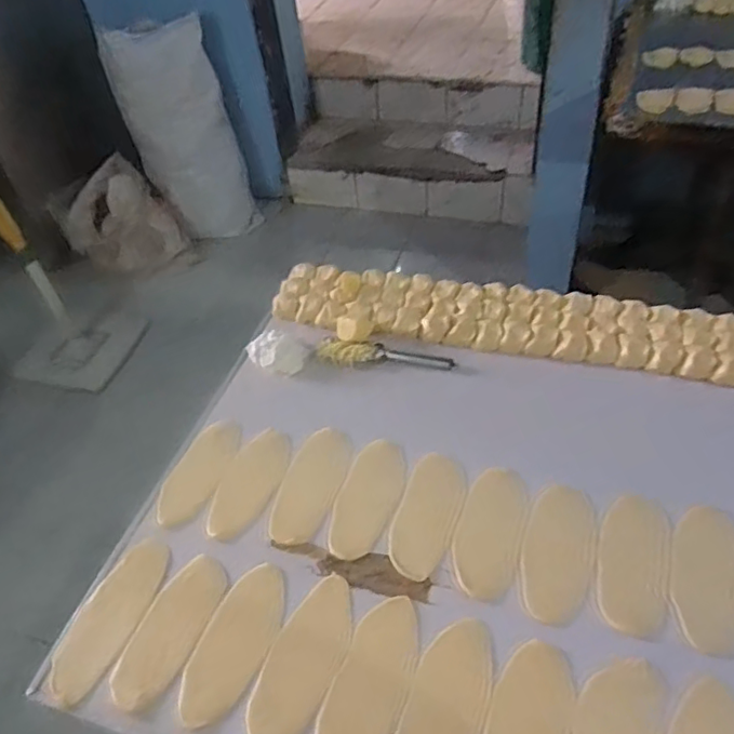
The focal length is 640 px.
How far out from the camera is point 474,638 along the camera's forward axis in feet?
2.17

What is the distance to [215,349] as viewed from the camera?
9.016 feet

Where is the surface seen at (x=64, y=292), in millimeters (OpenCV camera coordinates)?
(-1213, -292, 2567)

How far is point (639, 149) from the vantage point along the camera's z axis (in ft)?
6.95

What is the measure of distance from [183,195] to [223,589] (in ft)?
7.37

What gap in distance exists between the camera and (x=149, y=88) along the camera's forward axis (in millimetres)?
2476

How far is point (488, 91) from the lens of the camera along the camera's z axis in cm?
271.8

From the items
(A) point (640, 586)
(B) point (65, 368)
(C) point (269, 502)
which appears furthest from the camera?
(B) point (65, 368)

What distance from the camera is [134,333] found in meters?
2.53

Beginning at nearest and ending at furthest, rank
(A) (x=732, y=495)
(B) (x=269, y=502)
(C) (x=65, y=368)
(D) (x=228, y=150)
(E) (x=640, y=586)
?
(E) (x=640, y=586), (B) (x=269, y=502), (A) (x=732, y=495), (C) (x=65, y=368), (D) (x=228, y=150)

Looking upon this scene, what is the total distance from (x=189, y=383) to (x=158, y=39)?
1.27 m

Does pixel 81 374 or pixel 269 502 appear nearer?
pixel 269 502

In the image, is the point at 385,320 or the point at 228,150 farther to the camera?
the point at 228,150

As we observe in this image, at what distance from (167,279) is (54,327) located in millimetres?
477

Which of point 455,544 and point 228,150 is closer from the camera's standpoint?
point 455,544

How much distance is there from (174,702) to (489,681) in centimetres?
33.3

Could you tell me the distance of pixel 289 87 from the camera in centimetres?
275.0

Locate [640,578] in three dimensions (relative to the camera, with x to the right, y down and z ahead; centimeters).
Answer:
(30.3, 23.6, 69.2)

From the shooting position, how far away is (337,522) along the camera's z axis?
31.03 inches

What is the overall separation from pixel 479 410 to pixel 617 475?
0.768ft

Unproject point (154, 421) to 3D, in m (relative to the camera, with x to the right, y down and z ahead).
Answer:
(-0.830, 0.216, 2.458)

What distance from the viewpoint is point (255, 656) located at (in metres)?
0.68

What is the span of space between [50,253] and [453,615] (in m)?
2.45
